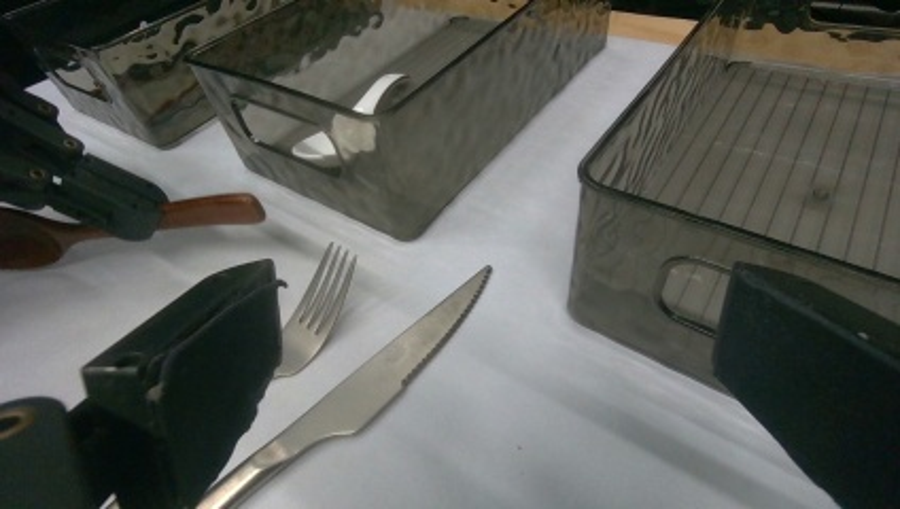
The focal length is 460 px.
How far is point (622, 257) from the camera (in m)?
0.155
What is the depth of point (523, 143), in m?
0.290
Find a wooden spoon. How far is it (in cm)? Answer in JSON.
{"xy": [39, 238], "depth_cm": 24.4}
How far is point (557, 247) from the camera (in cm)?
23.0
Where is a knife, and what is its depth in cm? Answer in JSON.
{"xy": [344, 410], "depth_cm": 18.3}
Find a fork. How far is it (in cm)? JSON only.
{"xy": [304, 334], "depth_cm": 20.9}
